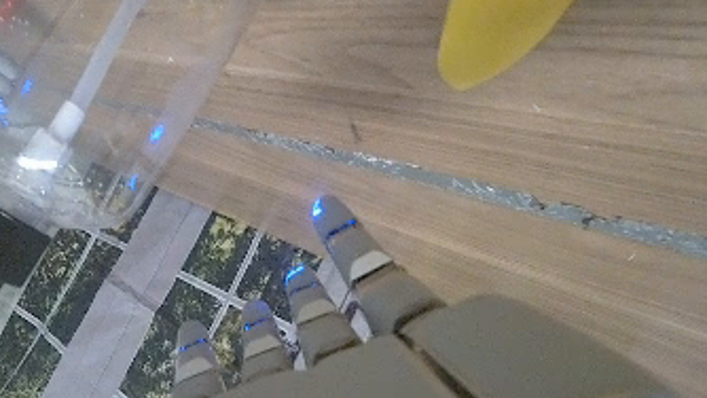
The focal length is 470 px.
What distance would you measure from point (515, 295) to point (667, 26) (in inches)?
10.51

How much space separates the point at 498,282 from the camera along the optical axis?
1.350 feet

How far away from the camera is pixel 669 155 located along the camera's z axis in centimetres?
22.6

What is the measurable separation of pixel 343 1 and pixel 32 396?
2.620 feet

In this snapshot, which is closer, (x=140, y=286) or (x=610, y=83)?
(x=610, y=83)

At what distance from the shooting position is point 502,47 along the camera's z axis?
176 millimetres

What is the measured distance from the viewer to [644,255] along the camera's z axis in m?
0.29

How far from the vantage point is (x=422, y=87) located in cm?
25.9

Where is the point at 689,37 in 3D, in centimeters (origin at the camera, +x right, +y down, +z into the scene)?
(10.0, -4.4, 18.3)

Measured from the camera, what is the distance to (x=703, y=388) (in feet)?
1.28

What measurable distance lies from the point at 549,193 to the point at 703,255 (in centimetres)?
7.0

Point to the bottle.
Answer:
[132,22]

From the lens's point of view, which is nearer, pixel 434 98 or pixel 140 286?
pixel 434 98

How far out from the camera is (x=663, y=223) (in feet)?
0.85

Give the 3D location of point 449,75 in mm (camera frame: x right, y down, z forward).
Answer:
(34, -42, 200)

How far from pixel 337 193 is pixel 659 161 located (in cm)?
23.8

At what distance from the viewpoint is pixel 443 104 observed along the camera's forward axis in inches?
10.28
